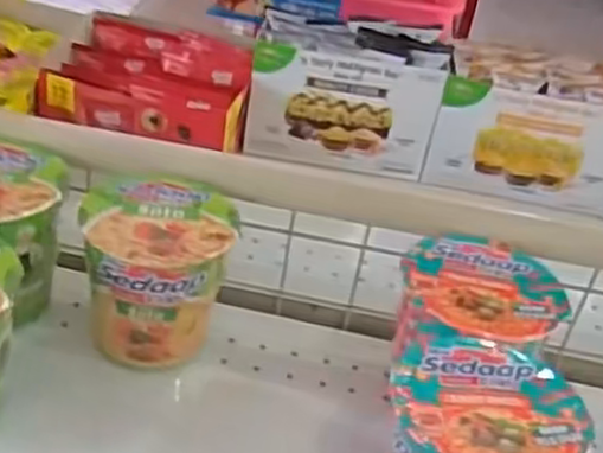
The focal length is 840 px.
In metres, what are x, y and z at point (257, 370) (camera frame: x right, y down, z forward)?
(-0.033, 0.108, 0.624)

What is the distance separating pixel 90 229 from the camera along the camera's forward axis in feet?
1.790

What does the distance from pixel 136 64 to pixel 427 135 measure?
0.972 feet

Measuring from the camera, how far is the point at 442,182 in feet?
2.803

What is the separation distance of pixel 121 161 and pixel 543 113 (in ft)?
1.269

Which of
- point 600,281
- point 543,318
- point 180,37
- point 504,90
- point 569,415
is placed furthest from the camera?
point 180,37

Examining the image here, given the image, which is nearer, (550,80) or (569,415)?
(569,415)

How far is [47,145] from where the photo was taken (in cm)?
64.0

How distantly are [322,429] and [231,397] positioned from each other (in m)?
0.069

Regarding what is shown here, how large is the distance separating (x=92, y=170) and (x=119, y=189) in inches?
2.59

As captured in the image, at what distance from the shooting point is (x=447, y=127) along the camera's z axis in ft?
2.701

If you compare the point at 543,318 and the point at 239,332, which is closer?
the point at 543,318

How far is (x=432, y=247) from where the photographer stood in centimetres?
59.3

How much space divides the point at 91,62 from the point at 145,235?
369mm

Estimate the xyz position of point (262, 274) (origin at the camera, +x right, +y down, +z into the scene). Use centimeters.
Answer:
(-3.4, 4.1, 71.1)

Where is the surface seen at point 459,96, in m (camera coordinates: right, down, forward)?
(0.145, -0.120, 0.802)

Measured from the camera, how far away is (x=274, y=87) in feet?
2.666

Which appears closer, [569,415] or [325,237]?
[569,415]

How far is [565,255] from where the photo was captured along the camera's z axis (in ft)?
2.090

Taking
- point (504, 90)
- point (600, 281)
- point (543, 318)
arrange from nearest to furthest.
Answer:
point (543, 318)
point (600, 281)
point (504, 90)

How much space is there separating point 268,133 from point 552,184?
277mm

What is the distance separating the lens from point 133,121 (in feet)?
2.505

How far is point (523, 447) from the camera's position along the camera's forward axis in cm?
45.3
